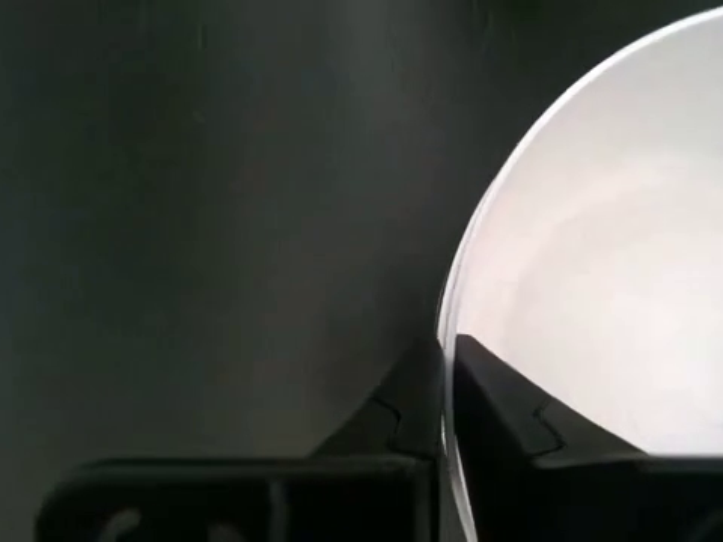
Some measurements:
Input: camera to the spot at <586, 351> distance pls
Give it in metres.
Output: 0.139 metres.
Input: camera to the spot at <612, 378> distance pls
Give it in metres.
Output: 0.140 metres.
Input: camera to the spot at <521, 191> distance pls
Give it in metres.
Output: 0.128 metres.
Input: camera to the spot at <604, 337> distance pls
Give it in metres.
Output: 0.141 metres.
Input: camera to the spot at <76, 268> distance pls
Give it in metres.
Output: 0.232 metres.
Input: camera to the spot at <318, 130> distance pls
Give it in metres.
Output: 0.221 metres.
